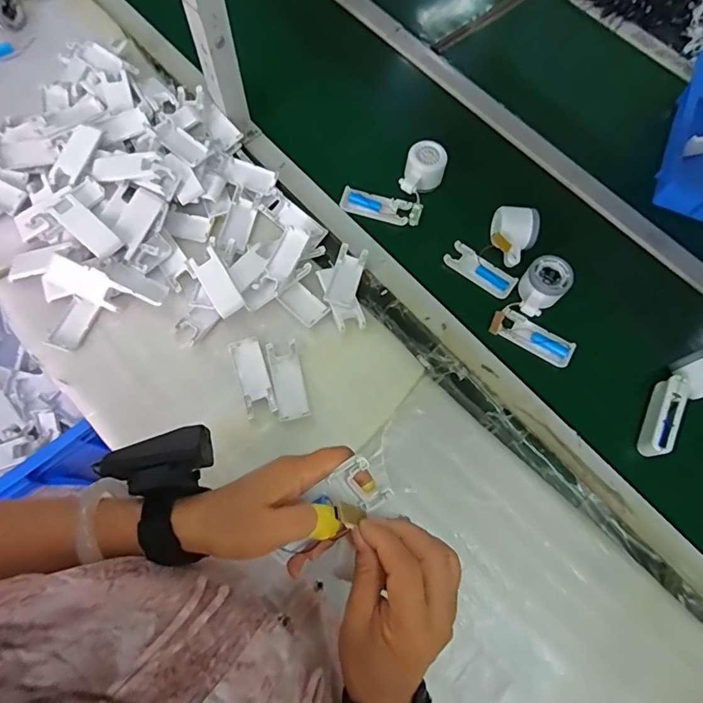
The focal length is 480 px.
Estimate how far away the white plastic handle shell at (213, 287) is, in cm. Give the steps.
Edges: (206, 248), (240, 308)
Actual size ≈ 9.4 cm
Size in pixels = √((240 − 206)² + (308 − 248)²) = 69 px
Depth = focal length × actual size ÷ size in pixels = 480 × 9.4 ÷ 69 = 65.4 cm
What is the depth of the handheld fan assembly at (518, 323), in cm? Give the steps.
Edges: (568, 263), (523, 349)
Actual size ≈ 13.2 cm
Size in pixels = √((568 − 523)² + (349 − 263)²) = 97 px
Depth = focal length × actual size ÷ size in pixels = 480 × 13.2 ÷ 97 = 65.3 cm
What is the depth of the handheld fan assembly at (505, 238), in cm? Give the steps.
Edges: (533, 208), (481, 288)
Actual size ≈ 13.8 cm
Size in pixels = √((533 − 481)² + (288 − 208)²) = 95 px
Depth = focal length × actual size ÷ size in pixels = 480 × 13.8 ÷ 95 = 69.7 cm
